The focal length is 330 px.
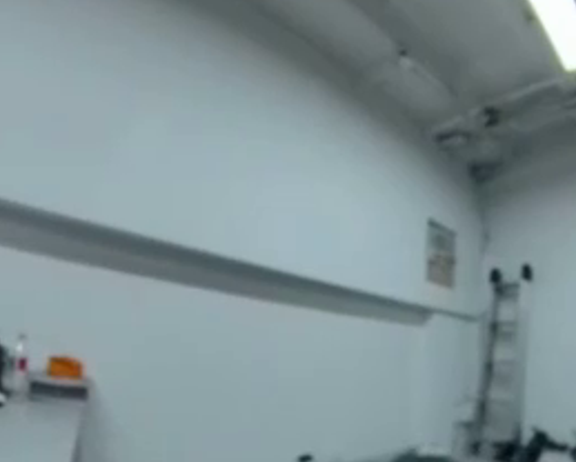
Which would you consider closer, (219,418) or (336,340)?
(219,418)

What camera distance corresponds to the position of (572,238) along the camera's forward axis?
7.081 feet

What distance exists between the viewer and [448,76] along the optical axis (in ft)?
7.68

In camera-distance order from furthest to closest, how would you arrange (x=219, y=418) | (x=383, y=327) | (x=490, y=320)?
(x=490, y=320)
(x=383, y=327)
(x=219, y=418)

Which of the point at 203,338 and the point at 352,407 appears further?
the point at 352,407

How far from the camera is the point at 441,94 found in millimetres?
2381

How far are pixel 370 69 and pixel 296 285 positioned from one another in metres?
1.66

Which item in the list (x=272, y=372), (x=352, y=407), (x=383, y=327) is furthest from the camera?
(x=383, y=327)

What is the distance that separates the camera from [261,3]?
2.13 meters

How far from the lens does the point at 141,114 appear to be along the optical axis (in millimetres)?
1684

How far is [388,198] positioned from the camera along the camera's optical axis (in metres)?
2.40

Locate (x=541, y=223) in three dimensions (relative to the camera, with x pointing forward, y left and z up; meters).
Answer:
(2.462, -2.236, 0.154)

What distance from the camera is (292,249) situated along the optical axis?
193.5 centimetres

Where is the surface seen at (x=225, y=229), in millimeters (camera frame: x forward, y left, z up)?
(1779, 311, 8)

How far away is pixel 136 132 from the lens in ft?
5.45

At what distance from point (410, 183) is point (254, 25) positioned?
1.56m

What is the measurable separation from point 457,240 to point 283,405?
2.04 meters

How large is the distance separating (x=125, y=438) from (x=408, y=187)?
240.9 cm

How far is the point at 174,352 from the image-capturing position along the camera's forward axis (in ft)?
5.30

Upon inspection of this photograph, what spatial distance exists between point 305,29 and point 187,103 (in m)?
1.02

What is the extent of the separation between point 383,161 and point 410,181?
0.996 ft

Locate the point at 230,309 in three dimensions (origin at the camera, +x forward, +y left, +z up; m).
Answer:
(1.791, 0.309, -0.399)

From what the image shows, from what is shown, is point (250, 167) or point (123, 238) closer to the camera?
point (123, 238)
